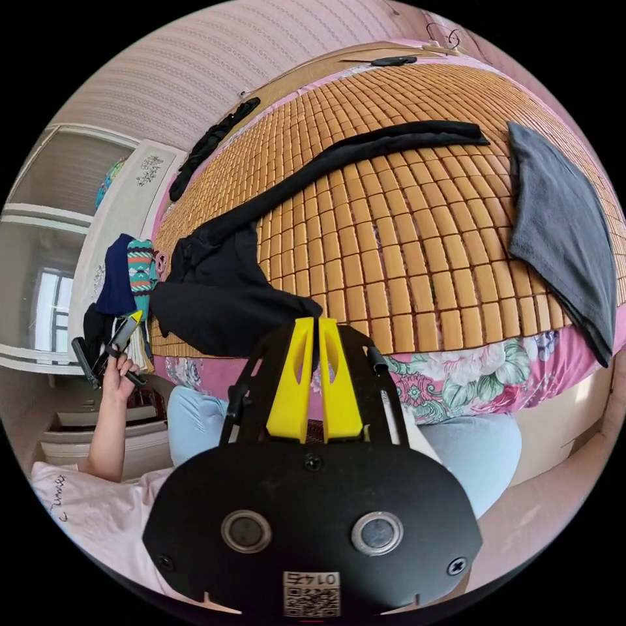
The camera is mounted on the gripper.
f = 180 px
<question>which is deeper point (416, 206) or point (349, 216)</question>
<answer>It would be point (349, 216).</answer>
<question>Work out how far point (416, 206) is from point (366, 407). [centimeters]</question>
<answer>21.5 cm</answer>
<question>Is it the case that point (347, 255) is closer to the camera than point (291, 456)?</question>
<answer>no</answer>
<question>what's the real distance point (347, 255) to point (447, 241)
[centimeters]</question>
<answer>Best guess: 11.3 cm.</answer>
